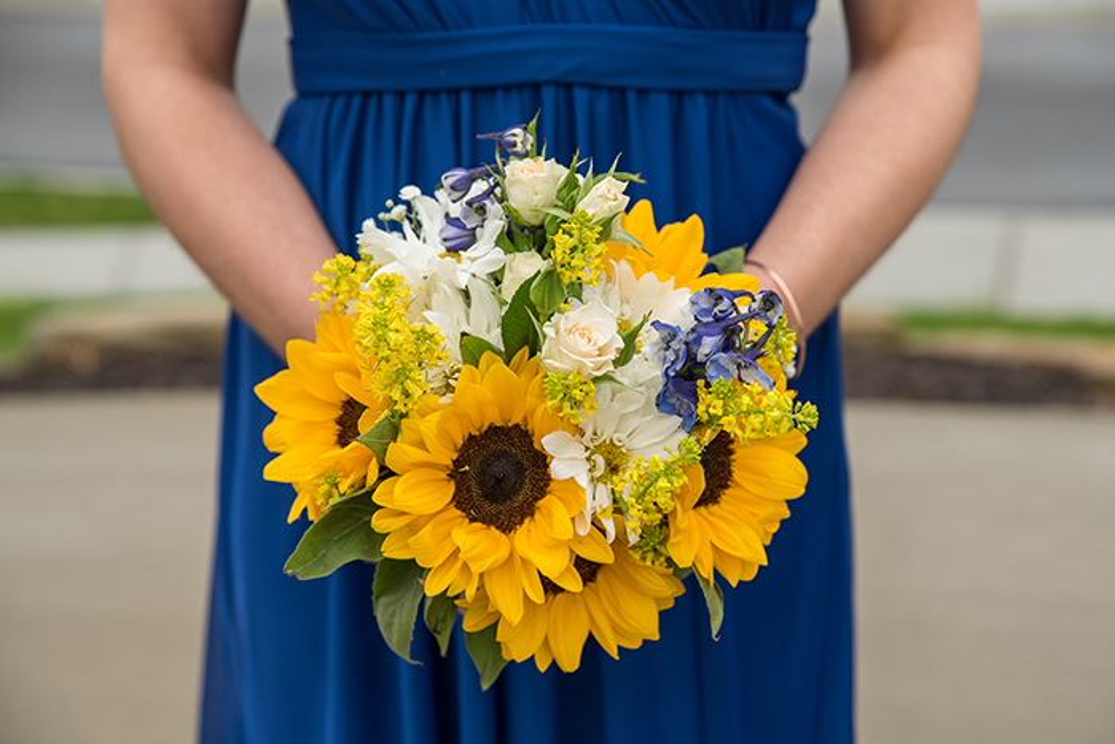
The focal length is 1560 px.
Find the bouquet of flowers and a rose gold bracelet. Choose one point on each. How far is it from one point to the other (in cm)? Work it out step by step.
Bouquet of flowers: at (539, 415), depth ≈ 75.2 cm
Rose gold bracelet: at (789, 306), depth ≈ 88.5 cm
Difference in the image plane ≈ 15.2 cm
Depth difference = 88.5 - 75.2 = 13.3 cm
Distance = sqrt(difference in the image plane^2 + depth difference^2) = sqrt(15.2^2 + 13.3^2) = 20.2 cm
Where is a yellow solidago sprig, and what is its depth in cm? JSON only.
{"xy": [395, 343], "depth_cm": 72.6}
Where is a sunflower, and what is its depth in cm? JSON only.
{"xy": [483, 489], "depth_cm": 76.4}
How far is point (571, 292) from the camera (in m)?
0.749
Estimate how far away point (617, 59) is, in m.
0.937
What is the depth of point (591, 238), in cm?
73.2
